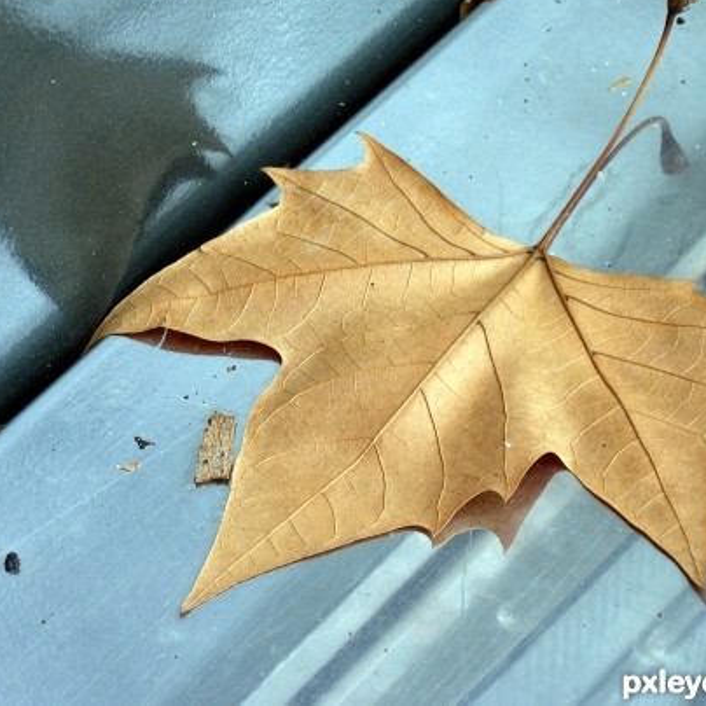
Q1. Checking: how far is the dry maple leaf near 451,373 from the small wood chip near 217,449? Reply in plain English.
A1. Straight-line distance, the dry maple leaf near 451,373 to the small wood chip near 217,449: 2 in.

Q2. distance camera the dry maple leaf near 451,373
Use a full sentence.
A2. The camera sees the dry maple leaf near 451,373 at a depth of 12 in.

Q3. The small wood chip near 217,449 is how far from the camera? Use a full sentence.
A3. The small wood chip near 217,449 appears at a camera distance of 13 in.

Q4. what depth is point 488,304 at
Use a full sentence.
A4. From where the picture was taken, point 488,304 is about 12 in away.

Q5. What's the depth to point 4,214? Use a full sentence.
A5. From the viewpoint of this photo, point 4,214 is 13 in away.

